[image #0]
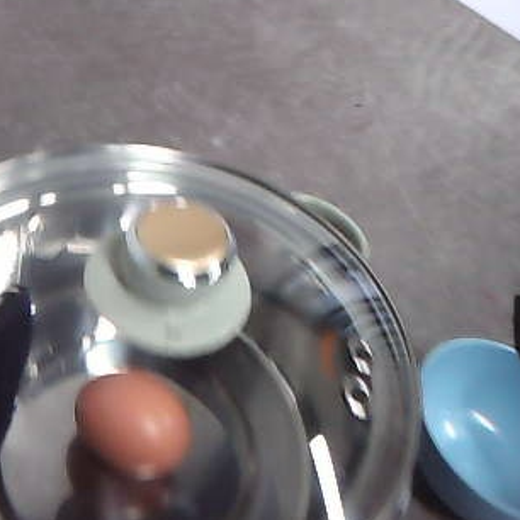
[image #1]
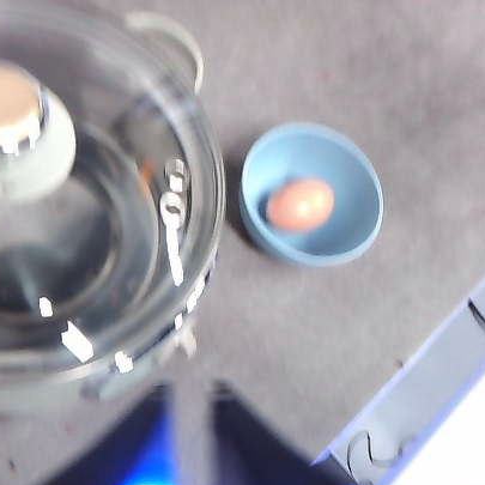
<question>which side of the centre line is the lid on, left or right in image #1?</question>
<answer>left</answer>
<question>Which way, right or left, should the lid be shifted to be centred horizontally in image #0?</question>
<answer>right</answer>
